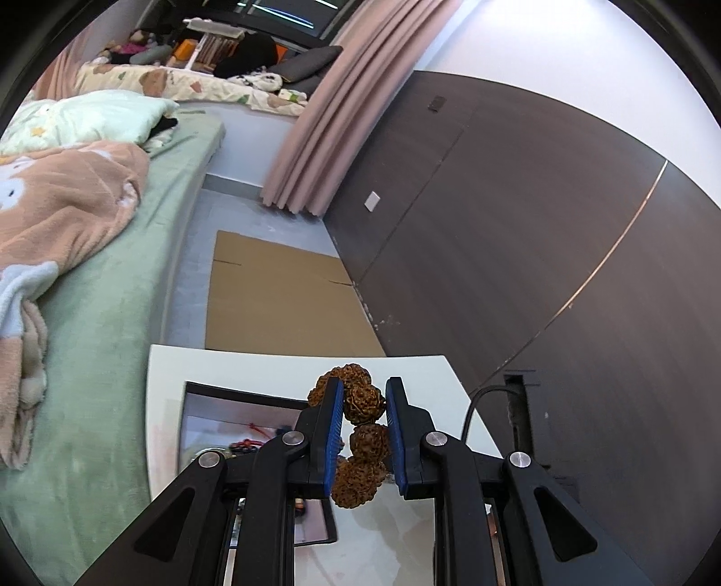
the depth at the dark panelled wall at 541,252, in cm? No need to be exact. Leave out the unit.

65

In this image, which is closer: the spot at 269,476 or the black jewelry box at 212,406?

spot at 269,476

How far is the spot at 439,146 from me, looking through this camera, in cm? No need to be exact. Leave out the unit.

101

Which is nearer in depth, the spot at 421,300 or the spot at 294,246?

spot at 421,300

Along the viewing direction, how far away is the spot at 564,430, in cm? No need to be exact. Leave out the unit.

53

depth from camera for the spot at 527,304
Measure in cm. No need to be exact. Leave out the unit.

68

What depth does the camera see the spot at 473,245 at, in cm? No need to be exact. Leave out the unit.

85

